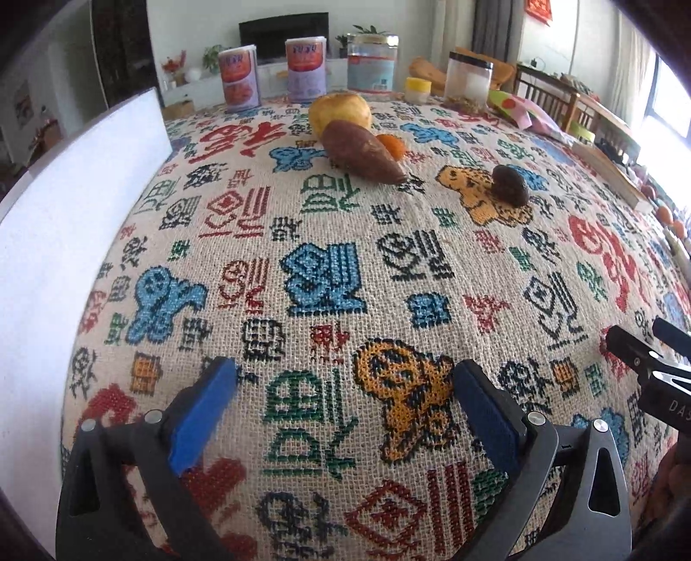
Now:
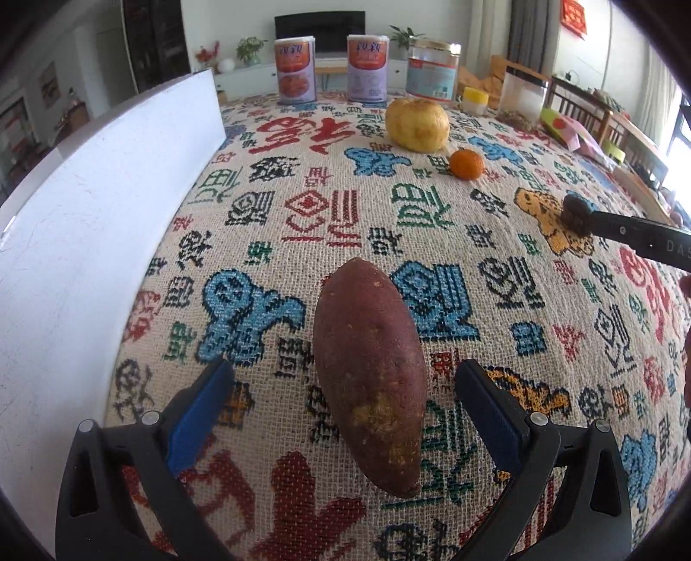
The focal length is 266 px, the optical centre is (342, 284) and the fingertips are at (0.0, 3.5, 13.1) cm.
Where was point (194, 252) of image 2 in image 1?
[133, 255]
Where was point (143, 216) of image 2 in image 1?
[93, 229]
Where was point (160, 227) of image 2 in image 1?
[109, 237]
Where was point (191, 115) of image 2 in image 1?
[135, 134]
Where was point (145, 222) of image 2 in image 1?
[96, 233]
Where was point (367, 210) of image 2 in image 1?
[275, 202]
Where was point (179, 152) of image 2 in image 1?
[125, 170]
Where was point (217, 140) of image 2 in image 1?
[163, 154]
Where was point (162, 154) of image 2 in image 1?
[108, 174]
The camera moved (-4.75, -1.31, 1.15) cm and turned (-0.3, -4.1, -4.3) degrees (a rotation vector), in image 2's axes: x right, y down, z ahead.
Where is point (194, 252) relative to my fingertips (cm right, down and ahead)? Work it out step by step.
In image 1: (133, 255)
Lens distortion: too large to triangulate
Estimated depth ≈ 15.4 cm
Right of the camera ≈ -9.6 cm
Down from the camera ≈ -2.1 cm
Offset = (right, down, depth) − fingertips = (-9.6, -2.1, 15.4) − (0.0, 3.5, 13.1) = (-9.6, -5.6, 2.3) cm
Between the fingers? no
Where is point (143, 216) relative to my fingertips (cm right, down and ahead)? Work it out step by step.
In image 1: (93, 229)
Lens distortion: too large to triangulate
Estimated depth ≈ 13.8 cm
Right of the camera ≈ -13.4 cm
Down from the camera ≈ -4.6 cm
Offset = (right, down, depth) − fingertips = (-13.4, -4.6, 13.8) − (0.0, 3.5, 13.1) = (-13.4, -8.1, 0.7) cm
Between the fingers? no
